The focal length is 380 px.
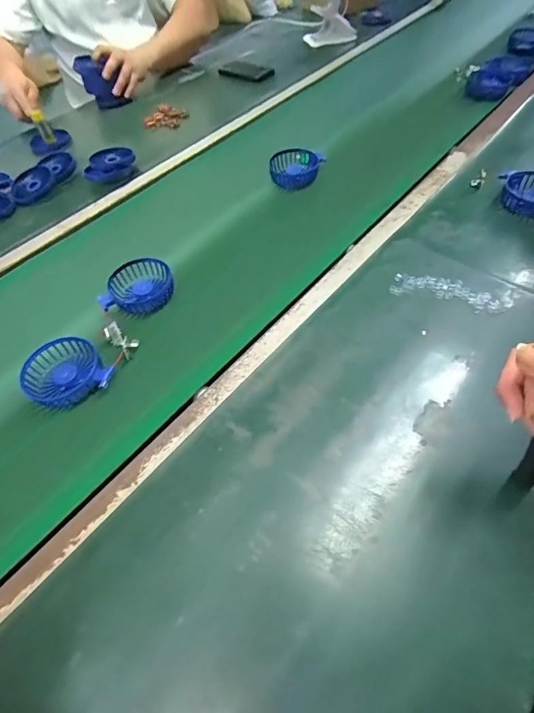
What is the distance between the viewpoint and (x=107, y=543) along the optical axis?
0.353m

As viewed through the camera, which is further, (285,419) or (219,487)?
(285,419)

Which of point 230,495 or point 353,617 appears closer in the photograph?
point 353,617

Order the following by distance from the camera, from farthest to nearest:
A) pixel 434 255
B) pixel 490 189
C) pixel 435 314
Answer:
pixel 490 189 → pixel 434 255 → pixel 435 314

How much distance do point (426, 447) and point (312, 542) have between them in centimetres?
15.1

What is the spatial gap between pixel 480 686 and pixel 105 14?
1.470 metres

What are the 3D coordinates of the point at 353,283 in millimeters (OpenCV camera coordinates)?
(113, -95, 501)

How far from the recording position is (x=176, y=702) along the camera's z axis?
29.7 cm

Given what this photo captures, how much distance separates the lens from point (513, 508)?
1.156 feet

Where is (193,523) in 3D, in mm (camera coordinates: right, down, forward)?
(-70, 157, 362)

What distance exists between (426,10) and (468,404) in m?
1.134

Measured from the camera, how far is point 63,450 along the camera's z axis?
19.81 inches

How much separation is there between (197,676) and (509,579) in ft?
0.879

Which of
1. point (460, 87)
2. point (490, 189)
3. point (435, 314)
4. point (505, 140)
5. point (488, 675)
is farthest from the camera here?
point (460, 87)

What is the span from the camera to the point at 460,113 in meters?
0.876

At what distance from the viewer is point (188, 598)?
333 mm

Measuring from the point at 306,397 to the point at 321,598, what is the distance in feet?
0.630

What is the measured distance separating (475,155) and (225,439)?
0.680 metres

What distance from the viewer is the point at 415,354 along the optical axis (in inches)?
18.18

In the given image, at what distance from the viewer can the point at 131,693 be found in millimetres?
299

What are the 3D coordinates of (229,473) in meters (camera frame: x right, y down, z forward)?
(-0.038, 0.117, 0.386)

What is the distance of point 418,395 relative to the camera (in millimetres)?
430
